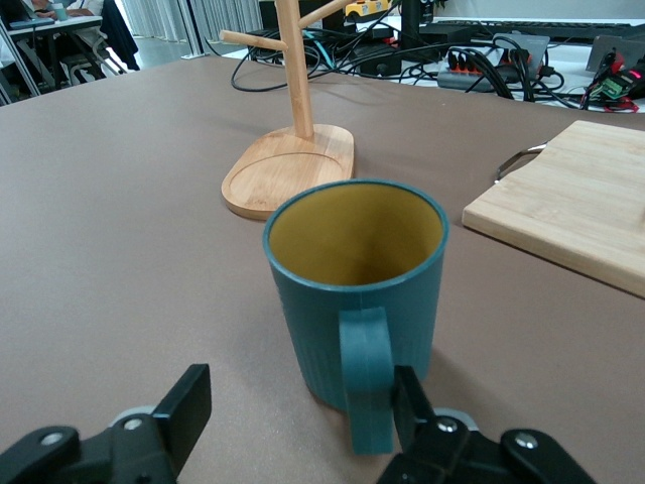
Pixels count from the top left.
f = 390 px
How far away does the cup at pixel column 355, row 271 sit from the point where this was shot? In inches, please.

Roughly 9.5in from the viewpoint.

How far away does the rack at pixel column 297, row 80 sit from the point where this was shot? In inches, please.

Roughly 17.8in from the viewpoint.

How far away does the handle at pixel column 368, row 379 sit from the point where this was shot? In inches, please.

Roughly 5.4in from the viewpoint.

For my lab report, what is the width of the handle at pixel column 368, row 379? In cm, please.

Somewhere near 1.8cm.

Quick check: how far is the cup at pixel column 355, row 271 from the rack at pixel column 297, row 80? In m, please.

Approximately 0.303m.

